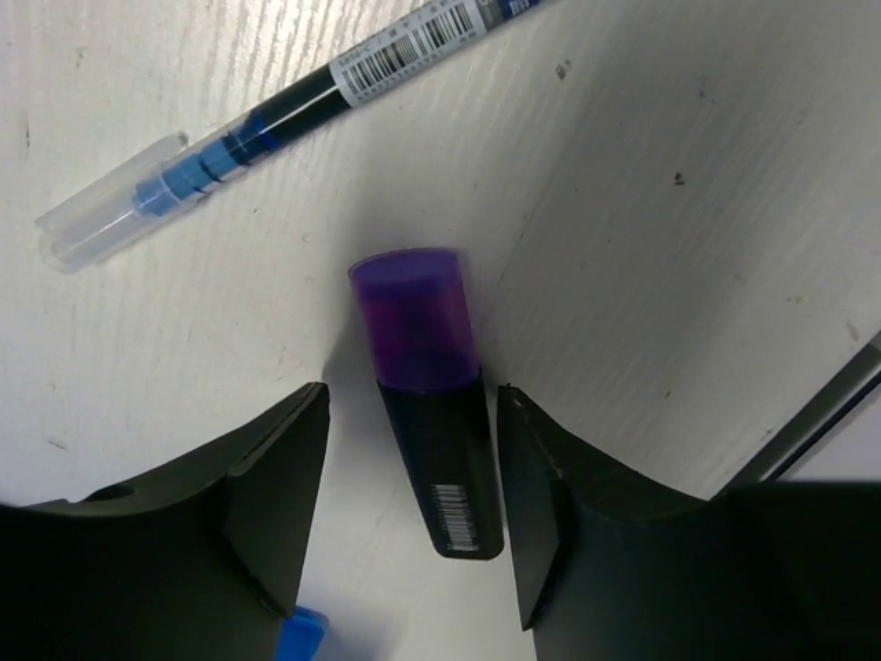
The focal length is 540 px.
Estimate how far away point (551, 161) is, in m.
0.118
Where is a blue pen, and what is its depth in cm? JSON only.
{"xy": [160, 185], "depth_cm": 12.4}
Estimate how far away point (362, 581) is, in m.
0.205
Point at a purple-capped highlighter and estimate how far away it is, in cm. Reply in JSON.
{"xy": [408, 289], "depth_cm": 11.9}
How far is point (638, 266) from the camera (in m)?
0.129
